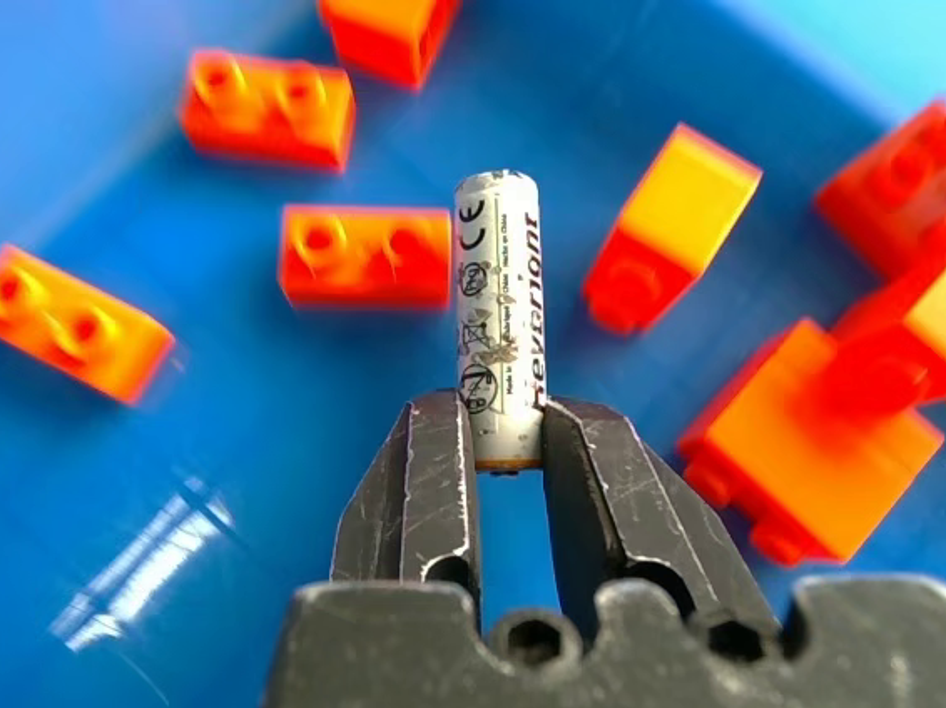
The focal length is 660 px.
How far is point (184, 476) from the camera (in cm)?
11.9
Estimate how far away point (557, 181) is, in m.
0.13
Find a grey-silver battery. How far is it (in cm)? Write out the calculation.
Pixel: (497, 308)
Edges: (493, 171), (507, 471)
Span in pixels = √((507 − 493)² + (471 − 171)²) = 300 px
Real span ≈ 4.8 cm
Distance = focal length × real span / span in pixels = 660 × 4.8 / 300 = 10.6 cm
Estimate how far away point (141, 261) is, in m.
0.13
